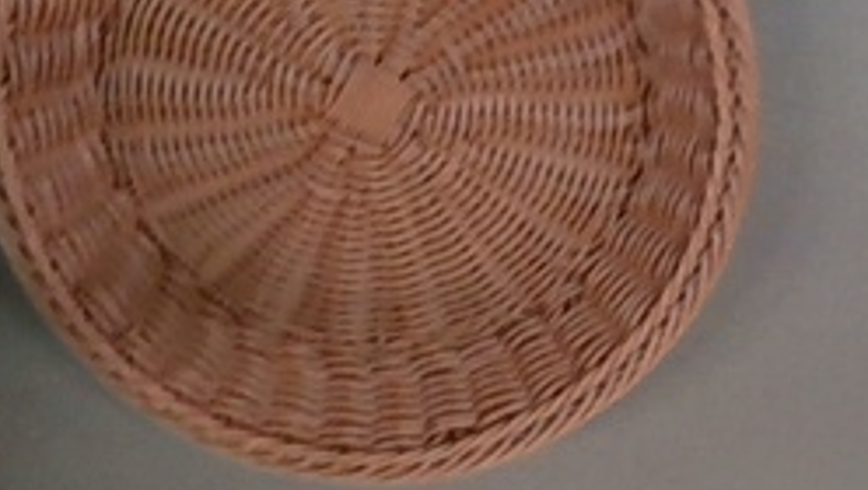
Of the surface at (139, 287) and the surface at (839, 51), the surface at (139, 287) is higher.
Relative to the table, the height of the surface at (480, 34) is 1.6 centimetres.
